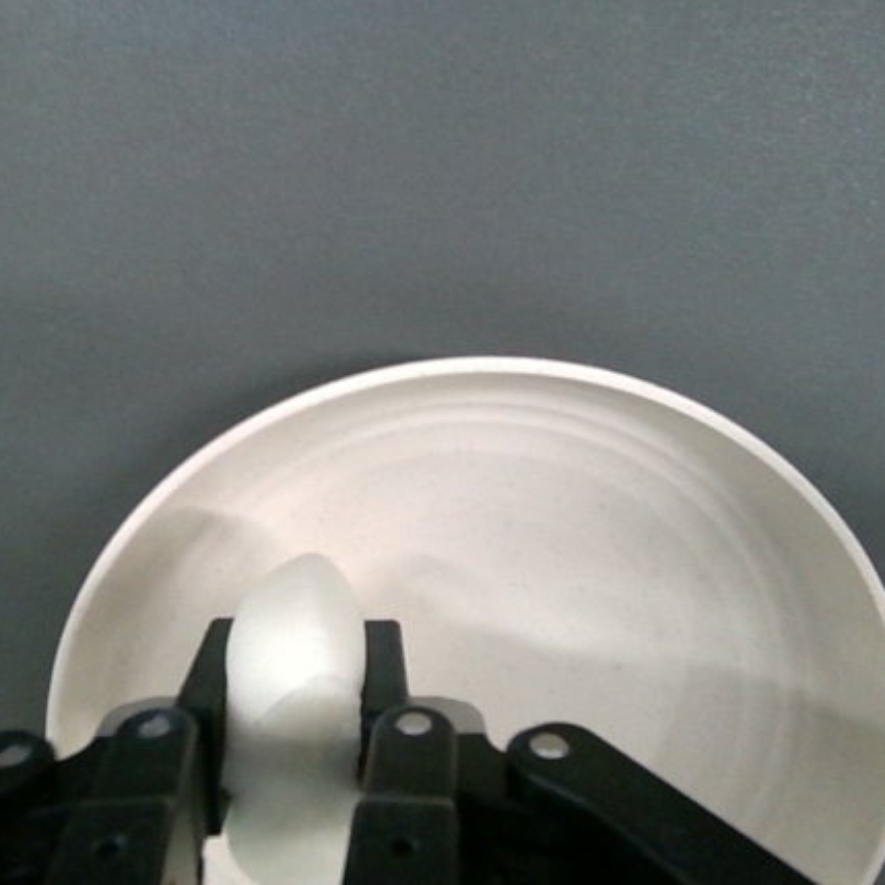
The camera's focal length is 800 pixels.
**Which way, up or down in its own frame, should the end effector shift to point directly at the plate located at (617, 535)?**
Move up.

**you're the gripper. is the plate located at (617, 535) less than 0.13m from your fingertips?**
yes

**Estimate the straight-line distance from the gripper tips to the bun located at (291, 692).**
It measures 4.3cm.

